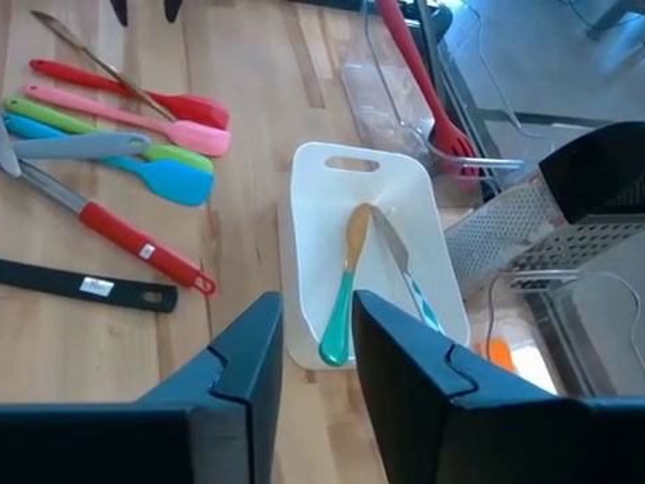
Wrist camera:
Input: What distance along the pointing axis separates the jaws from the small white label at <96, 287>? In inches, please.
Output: 8.8 in
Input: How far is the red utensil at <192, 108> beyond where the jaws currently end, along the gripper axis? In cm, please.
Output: 39.7 cm
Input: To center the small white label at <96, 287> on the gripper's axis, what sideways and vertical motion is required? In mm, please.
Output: 164 mm to the left and 106 mm down
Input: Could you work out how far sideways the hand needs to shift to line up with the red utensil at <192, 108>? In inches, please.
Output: 4.3 in to the left
